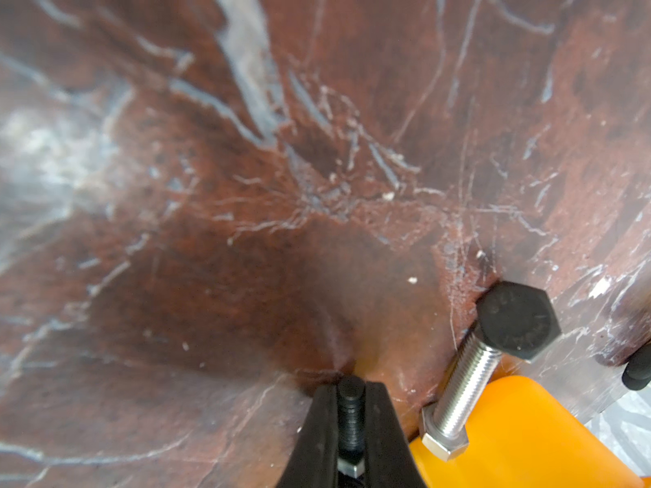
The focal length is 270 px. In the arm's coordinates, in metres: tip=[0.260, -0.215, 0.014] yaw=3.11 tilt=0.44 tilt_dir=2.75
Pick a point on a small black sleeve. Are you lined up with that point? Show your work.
Small black sleeve: at (352, 417)
Where the gripper would land: (351, 398)
Gap right in the picture ≈ -0.002 m
Gap up in the picture ≈ 0.002 m
Picture right, in the arm's axes = (cos(yaw), sin(yaw)) = (cos(3.11), sin(3.11)) = (-1.000, 0.032)
Picture up, in the arm's axes = (-sin(yaw), cos(yaw)) = (-0.032, -1.000)
Move = gap right × picture right + gap up × picture up = -0.002 × (-1.000, 0.032) + 0.002 × (-0.032, -1.000) = (0.002, -0.002) m
New position = tip + move = (0.260, -0.215) + (0.002, -0.002) = (0.262, -0.217) m
Length of the move = √(0.002² + (-0.002)²) = 0.003 m
Lined up (within 0.02 m)? 0.003 < 0.02, so yes
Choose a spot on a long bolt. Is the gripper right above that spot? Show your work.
Long bolt: at (469, 380)
Where the gripper would land: (351, 398)
Gap right in the picture ≈ 0.052 m
Gap up in the picture ≈ -0.015 m (measured in the arm's xy plane; from this camera angle, the point appears above the landing spot)
Picture right, in the arm's axes = (cos(yaw), sin(yaw)) = (cos(3.11), sin(3.11)) = (-1.000, 0.032)
Picture up, in the arm's axes = (-sin(yaw), cos(yaw)) = (-0.032, -1.000)
Move = gap right × picture right + gap up × picture up = 0.052 × (-1.000, 0.032) + (-0.015) × (-0.032, -1.000) = (-0.052, 0.017) m
New position = tip + move = (0.260, -0.215) + (-0.052, 0.017) = (0.208, -0.198) m
Length of the move = √((-0.052)² + 0.017²) = 0.055 m
Lined up (within 0.02 m)? 0.055 ≥ 0.02, so no
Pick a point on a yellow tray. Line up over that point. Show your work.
Yellow tray: at (533, 431)
Where the gripper would land: (351, 398)
Gap right in the picture ≈ 0.083 m
Gap up in the picture ≈ -0.046 m
Picture right, in the arm's axes = (cos(yaw), sin(yaw)) = (cos(3.11), sin(3.11)) = (-1.000, 0.032)
Picture up, in the arm's axes = (-sin(yaw), cos(yaw)) = (-0.032, -1.000)
Move = gap right × picture right + gap up × picture up = 0.083 × (-1.000, 0.032) + (-0.046) × (-0.032, -1.000) = (-0.082, 0.049) m
New position = tip + move = (0.260, -0.215) + (-0.082, 0.049) = (0.178, -0.166) m
Length of the move = √((-0.082)² + 0.049²) = 0.096 m
Lined up before the move (within 0.02 m)? 0.096 ≥ 0.02, so no
